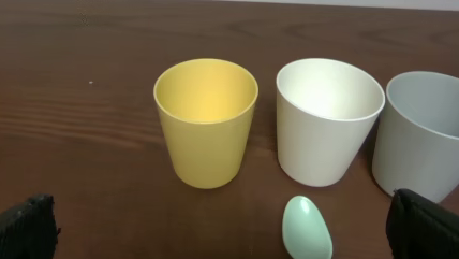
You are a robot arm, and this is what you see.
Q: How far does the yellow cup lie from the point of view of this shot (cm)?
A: 29.3 centimeters.
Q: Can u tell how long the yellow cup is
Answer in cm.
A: 10.0 centimeters.
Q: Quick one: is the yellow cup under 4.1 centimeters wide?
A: No.
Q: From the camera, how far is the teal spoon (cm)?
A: 23.8 centimeters.
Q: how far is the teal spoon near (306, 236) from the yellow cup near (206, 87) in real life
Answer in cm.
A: 13.5 centimeters.
